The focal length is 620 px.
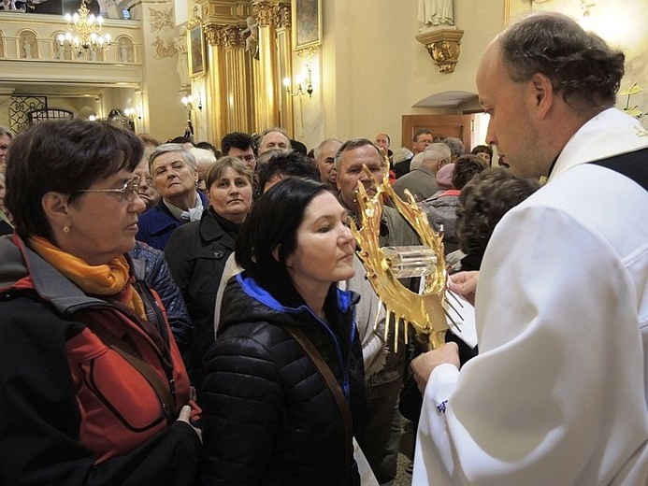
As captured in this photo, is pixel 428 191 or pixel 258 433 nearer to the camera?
pixel 258 433

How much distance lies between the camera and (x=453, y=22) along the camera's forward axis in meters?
9.45

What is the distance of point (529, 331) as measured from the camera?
3.76 ft

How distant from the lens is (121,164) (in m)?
1.59

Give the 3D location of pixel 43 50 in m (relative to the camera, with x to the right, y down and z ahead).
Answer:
(-7.88, -5.42, 17.36)

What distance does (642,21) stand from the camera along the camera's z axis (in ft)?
21.0

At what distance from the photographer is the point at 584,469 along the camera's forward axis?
3.87ft

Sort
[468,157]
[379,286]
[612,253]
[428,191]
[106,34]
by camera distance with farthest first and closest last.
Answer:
[106,34]
[428,191]
[468,157]
[379,286]
[612,253]

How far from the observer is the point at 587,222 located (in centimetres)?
114

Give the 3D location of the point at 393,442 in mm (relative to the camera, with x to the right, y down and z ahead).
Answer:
(317, 914, 2830)

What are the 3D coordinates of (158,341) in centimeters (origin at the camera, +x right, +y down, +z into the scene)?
(-44, 26, 164)

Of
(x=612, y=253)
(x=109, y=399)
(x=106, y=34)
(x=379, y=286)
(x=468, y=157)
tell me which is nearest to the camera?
(x=612, y=253)

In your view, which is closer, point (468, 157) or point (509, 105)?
point (509, 105)

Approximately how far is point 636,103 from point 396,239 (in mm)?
4550

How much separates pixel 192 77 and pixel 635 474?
647 inches

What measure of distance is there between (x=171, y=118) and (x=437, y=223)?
16.2m

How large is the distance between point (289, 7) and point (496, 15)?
4859 mm

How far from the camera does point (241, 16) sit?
14.8 meters

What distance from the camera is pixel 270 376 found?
5.32 ft

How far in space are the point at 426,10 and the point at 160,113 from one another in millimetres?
11096

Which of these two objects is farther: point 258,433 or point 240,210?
point 240,210

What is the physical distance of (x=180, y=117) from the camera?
61.6 ft

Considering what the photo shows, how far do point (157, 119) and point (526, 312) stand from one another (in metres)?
18.6
